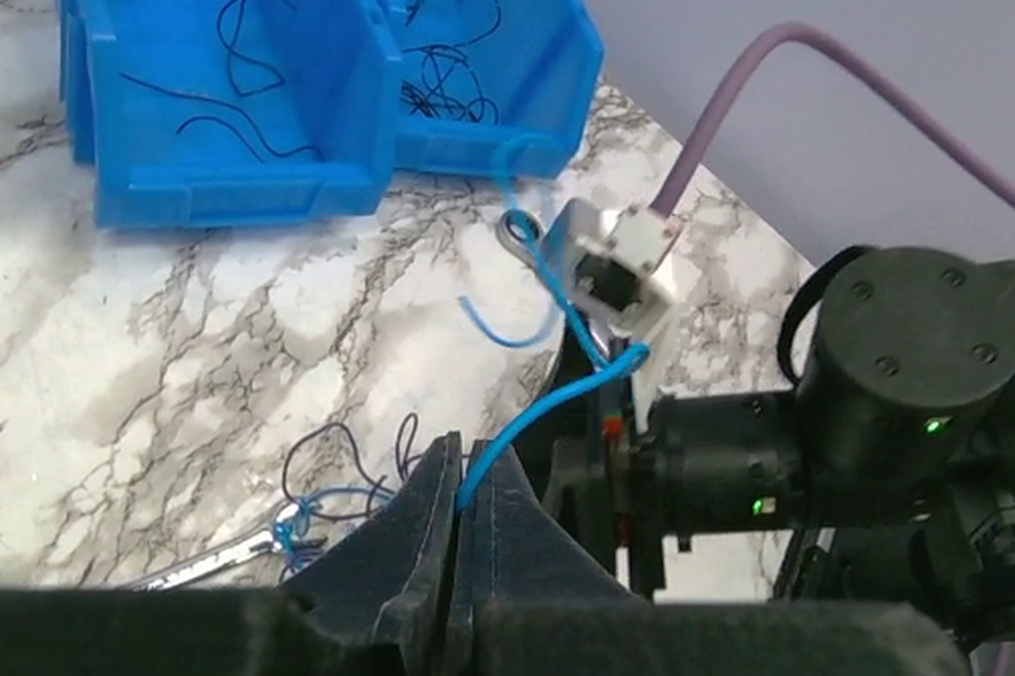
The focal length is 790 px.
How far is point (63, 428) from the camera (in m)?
0.36
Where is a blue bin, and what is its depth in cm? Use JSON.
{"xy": [257, 118], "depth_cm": 49.1}
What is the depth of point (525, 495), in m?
0.11
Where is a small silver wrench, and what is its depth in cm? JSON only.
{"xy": [257, 543], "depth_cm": 37.2}
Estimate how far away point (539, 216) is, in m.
0.58
